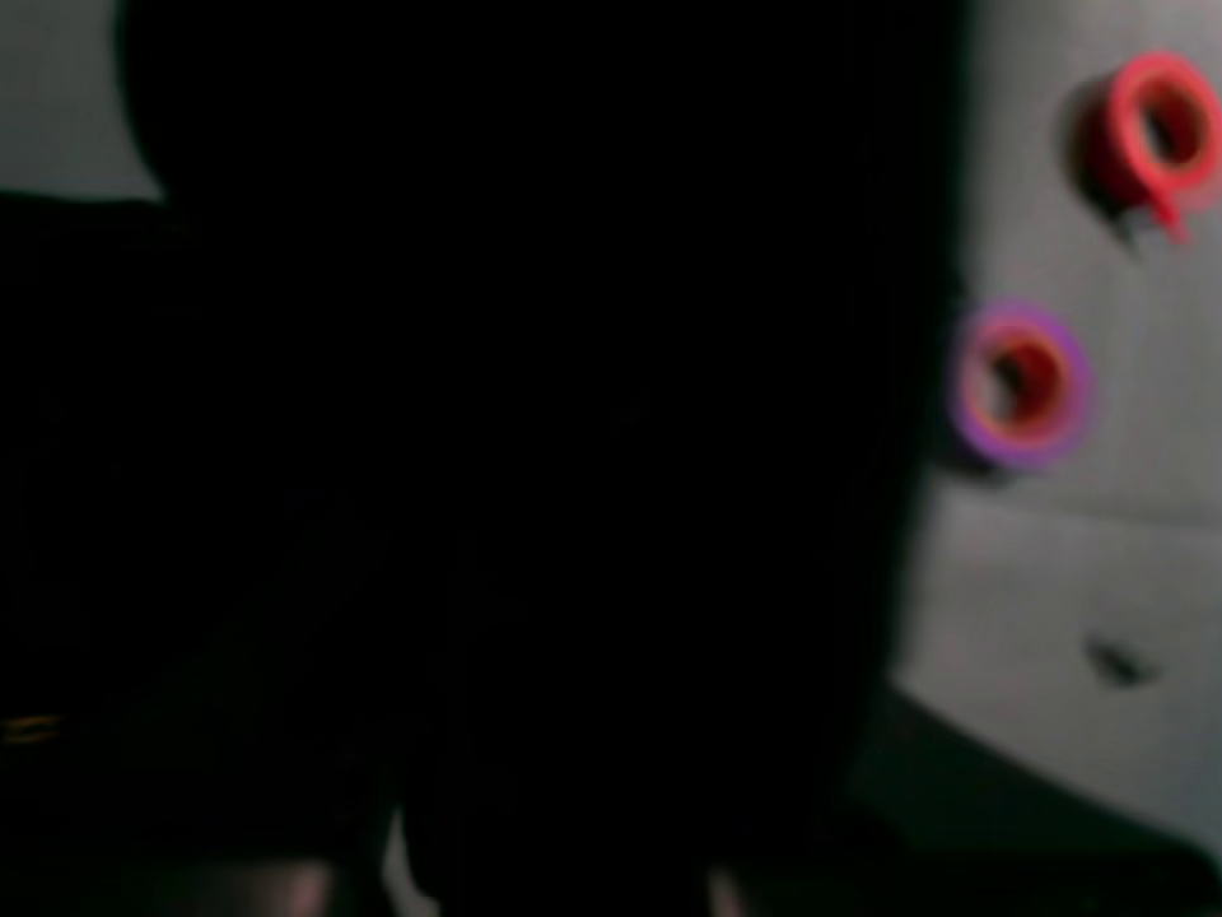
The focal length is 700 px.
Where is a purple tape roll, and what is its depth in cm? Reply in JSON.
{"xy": [1017, 345], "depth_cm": 23.5}
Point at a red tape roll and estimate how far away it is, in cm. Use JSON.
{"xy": [1158, 129], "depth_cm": 25.1}
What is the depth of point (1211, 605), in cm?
25.6
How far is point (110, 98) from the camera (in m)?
0.204
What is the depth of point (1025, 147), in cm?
24.9
